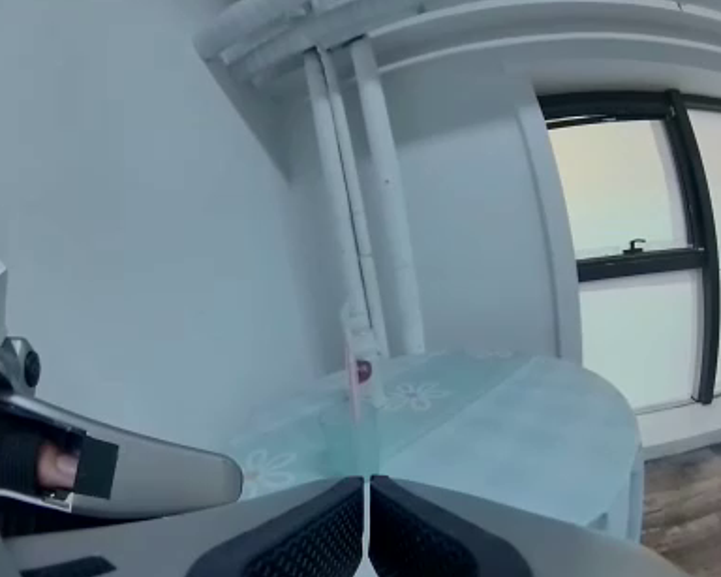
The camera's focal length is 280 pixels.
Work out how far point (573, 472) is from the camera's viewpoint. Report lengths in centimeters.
Roughly 23.9 cm from the viewpoint.

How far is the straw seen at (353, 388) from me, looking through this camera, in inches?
It's 14.7 in away.

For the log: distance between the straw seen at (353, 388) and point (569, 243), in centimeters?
103.6 cm

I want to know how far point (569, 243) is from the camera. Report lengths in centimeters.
94.5 cm, roughly.

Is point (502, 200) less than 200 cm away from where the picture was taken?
Yes

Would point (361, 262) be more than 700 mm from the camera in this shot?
Yes

